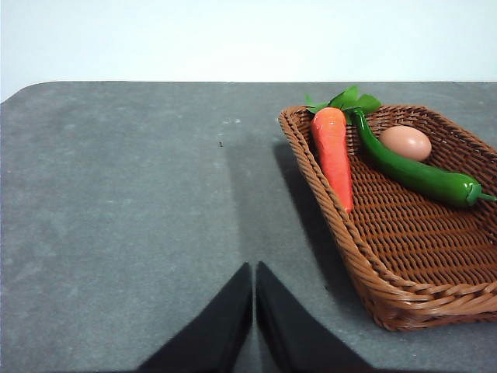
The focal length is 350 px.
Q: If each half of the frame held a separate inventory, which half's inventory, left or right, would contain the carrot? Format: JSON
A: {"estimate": "right"}
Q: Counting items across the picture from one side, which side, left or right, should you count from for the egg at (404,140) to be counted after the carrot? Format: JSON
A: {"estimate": "left"}
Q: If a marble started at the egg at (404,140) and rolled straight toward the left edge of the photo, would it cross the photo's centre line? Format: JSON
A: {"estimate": "yes"}
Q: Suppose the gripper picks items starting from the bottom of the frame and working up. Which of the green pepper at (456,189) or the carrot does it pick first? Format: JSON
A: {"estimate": "the green pepper"}
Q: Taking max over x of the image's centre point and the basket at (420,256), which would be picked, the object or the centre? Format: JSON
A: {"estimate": "the object"}
